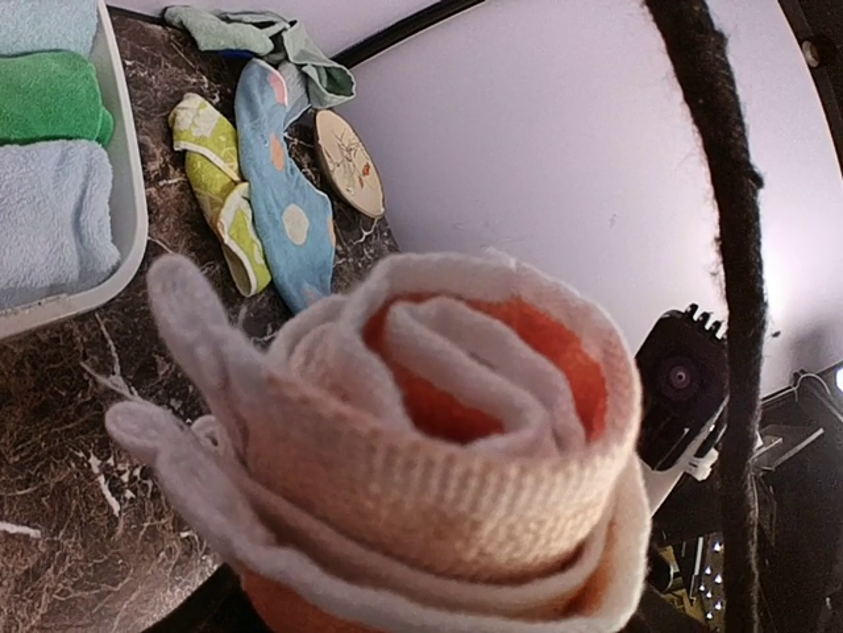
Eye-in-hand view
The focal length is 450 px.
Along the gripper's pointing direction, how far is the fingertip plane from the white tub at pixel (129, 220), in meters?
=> 0.150 meters
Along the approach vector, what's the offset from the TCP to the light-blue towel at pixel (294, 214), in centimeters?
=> 40.8 centimeters
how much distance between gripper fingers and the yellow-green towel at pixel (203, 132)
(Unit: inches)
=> 16.1 inches
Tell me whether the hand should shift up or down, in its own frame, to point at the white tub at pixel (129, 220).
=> up
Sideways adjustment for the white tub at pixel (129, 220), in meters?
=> 0.157 meters to the left
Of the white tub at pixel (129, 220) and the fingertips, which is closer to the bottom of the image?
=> the fingertips
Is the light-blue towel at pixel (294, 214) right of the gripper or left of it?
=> left
